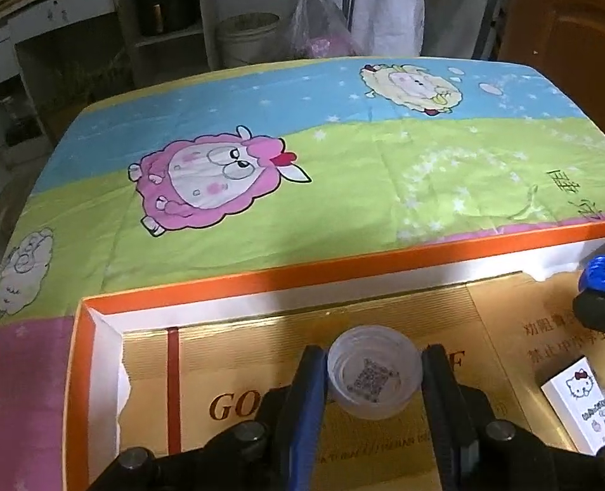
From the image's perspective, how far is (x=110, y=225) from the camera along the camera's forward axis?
9.45 inches

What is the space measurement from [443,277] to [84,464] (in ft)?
0.604

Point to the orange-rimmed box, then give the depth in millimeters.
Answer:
[356, 265], 165 millimeters

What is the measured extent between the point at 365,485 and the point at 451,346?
7.5cm

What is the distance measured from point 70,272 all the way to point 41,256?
0.038 metres

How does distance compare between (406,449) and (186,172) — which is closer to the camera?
(406,449)

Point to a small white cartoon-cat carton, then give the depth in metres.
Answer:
(593, 406), 0.120 metres

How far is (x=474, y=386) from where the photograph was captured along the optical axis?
149mm

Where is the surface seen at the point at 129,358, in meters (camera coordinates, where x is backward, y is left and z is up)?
(-0.174, 0.088, -0.054)

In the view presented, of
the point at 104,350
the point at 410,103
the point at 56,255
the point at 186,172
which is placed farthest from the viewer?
the point at 410,103

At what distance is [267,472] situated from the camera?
0.072m

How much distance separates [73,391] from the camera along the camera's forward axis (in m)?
0.133

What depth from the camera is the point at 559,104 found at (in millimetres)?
323

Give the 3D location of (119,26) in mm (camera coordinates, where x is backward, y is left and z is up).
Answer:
(-1243, 764, 847)

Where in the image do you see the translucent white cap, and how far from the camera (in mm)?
(375, 371), 117 mm

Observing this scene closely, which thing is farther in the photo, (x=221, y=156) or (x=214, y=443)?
(x=221, y=156)

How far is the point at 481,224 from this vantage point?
0.211 meters

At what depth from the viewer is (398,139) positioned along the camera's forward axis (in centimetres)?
27.3

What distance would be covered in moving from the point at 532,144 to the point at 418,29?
1116 millimetres

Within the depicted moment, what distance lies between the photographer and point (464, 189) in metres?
0.234
